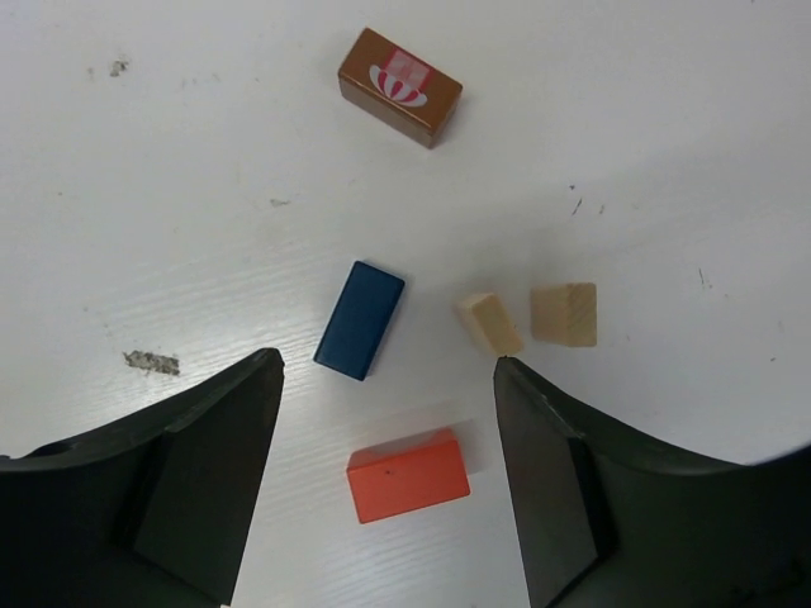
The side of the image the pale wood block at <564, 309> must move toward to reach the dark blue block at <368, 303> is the left.
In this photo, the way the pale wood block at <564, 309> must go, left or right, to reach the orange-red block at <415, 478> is left.
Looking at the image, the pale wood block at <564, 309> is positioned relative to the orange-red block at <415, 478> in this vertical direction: up.
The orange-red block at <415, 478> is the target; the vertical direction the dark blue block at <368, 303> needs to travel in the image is down.
